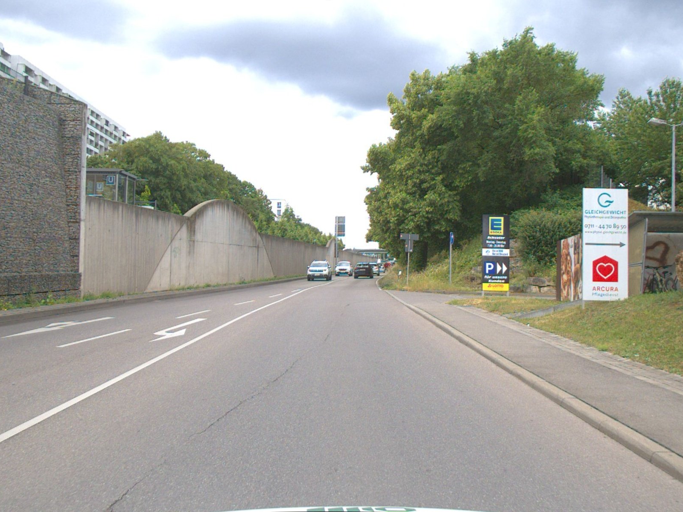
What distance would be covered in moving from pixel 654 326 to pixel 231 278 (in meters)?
30.8

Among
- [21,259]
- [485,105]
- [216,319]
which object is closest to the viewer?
[216,319]

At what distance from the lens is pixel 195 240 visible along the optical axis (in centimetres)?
3354

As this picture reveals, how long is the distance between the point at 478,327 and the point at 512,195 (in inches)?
1158

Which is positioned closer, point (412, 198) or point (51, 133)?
point (51, 133)

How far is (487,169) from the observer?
40.6m

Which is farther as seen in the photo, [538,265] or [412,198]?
[412,198]

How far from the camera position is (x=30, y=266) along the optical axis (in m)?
19.2

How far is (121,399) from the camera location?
7533 mm

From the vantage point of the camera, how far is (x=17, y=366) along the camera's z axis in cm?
965

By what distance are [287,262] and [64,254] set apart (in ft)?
129

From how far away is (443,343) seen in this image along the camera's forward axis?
12.7 metres

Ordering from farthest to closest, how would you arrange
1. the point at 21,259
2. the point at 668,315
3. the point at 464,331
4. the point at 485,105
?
the point at 485,105, the point at 21,259, the point at 464,331, the point at 668,315

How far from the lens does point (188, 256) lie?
32.6 m

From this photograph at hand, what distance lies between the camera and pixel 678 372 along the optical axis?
914 centimetres

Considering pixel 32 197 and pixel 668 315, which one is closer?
pixel 668 315

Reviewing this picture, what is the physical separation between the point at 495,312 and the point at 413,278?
21.0 metres

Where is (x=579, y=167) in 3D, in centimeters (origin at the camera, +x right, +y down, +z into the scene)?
(1418, -505, 4130)

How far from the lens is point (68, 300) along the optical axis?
2041 centimetres

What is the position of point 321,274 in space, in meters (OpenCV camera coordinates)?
(-1.67, 1.50, 57.81)

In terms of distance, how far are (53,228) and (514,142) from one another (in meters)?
27.0

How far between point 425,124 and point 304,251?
30.1 m

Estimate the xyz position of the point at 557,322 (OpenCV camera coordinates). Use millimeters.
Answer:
(4677, 1370, 15032)
